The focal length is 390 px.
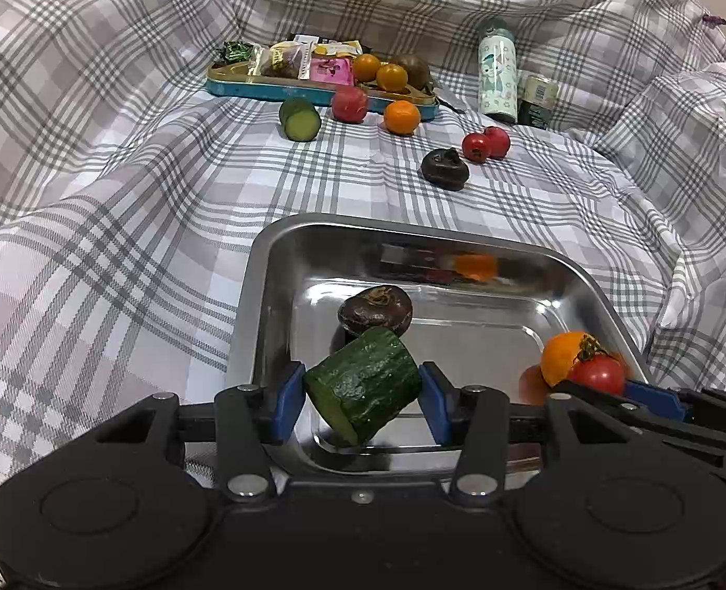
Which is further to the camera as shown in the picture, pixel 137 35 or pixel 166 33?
pixel 166 33

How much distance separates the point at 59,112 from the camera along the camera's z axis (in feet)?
0.843

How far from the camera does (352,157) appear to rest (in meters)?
0.343

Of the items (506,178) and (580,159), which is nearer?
(506,178)

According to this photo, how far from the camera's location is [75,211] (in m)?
0.138

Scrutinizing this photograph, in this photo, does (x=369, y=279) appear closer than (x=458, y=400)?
No

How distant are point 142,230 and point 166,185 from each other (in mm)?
51

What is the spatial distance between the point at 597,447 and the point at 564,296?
0.790 feet

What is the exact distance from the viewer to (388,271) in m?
0.260

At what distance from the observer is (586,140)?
0.559 meters

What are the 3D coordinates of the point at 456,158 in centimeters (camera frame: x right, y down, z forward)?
(8.4, -12.2, 32.5)

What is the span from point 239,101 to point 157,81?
11.3cm

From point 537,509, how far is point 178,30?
0.580 metres

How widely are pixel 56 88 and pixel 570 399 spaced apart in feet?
1.457

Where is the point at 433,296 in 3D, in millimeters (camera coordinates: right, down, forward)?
(48, 1, 263)

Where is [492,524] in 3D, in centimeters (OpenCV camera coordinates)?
(2.0, 3.7, 5.2)

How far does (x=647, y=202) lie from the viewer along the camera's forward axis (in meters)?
0.378

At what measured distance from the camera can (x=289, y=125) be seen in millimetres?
333

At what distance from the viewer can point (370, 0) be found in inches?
19.11

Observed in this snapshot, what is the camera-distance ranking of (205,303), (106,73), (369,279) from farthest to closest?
(106,73) → (369,279) → (205,303)

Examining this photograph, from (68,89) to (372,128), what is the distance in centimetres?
33.5

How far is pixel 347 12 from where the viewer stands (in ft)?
1.708

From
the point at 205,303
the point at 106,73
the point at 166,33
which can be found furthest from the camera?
the point at 166,33
